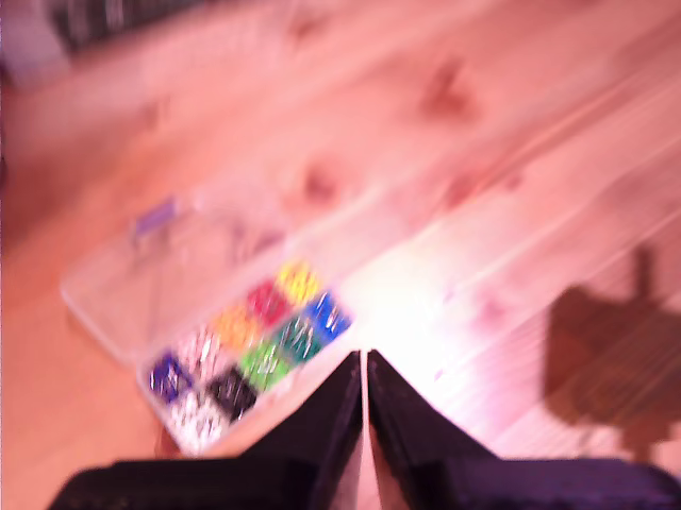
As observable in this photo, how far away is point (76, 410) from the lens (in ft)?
0.96

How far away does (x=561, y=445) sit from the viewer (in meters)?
0.31

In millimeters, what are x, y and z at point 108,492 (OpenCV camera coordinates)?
(-27, 26, 55)

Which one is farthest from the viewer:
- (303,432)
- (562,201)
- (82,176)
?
(562,201)

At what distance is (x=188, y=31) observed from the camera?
1.269 feet

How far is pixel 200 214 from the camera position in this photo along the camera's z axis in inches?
13.37

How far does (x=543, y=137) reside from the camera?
0.39 metres

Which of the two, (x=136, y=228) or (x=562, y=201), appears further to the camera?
(x=562, y=201)

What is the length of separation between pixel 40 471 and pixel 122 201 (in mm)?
175

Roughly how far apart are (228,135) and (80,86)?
0.12 metres

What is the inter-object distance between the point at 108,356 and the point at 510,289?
272 millimetres

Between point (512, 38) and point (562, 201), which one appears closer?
point (562, 201)

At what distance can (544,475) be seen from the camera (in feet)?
0.18

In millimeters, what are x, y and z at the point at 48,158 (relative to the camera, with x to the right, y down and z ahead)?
(-212, -72, 343)

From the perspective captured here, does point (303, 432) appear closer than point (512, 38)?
Yes

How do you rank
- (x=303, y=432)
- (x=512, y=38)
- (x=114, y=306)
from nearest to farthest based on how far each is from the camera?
(x=303, y=432), (x=114, y=306), (x=512, y=38)

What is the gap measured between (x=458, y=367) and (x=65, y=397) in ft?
0.81

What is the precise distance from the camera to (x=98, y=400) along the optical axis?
0.969ft

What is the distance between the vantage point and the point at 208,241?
33.4cm

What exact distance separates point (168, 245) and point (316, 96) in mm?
162

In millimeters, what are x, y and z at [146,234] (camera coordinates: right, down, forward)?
(-138, -18, 331)

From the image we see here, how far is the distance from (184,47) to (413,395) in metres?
0.37

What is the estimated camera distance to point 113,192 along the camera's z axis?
339 mm
